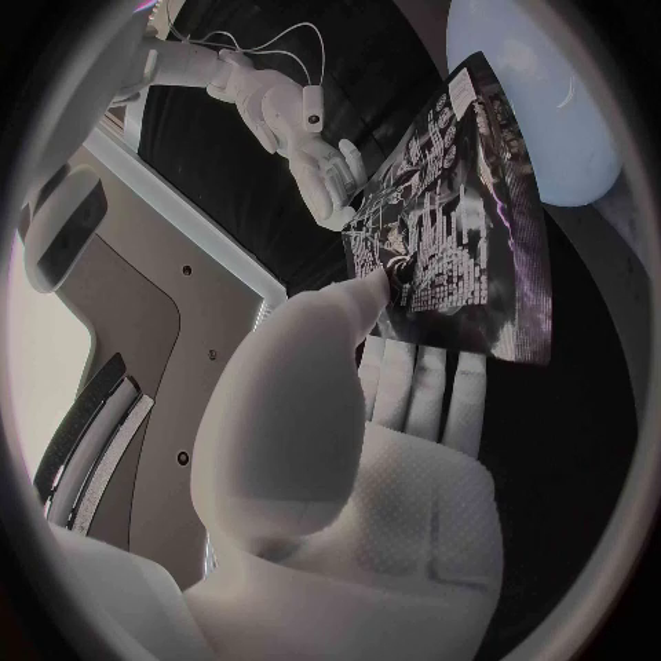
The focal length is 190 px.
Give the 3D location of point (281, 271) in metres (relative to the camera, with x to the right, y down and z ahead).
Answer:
(-0.456, -0.430, 1.597)

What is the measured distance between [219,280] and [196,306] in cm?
25.7

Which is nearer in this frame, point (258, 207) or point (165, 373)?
point (165, 373)

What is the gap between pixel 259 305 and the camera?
4.881ft

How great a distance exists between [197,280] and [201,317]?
24.0 cm

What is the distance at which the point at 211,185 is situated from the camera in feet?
3.653

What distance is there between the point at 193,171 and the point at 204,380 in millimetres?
1311

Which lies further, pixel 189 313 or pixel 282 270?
pixel 282 270

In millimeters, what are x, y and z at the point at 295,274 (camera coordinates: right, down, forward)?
(-325, -401, 1579)

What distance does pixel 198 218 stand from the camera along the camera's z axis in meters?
1.219

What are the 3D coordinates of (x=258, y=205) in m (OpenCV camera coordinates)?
(-0.554, -0.753, 1.204)

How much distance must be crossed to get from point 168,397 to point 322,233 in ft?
4.417

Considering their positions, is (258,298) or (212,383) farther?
(258,298)

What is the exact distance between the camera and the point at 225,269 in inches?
52.05

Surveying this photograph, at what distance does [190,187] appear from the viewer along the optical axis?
1122 mm

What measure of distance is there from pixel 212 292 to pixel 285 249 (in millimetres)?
635

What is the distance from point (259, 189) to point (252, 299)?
69.8 centimetres

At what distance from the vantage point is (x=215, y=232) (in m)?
1.309

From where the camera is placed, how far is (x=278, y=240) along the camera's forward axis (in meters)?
1.376

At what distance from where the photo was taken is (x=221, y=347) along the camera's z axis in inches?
46.84

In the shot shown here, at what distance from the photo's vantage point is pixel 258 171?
1019 millimetres
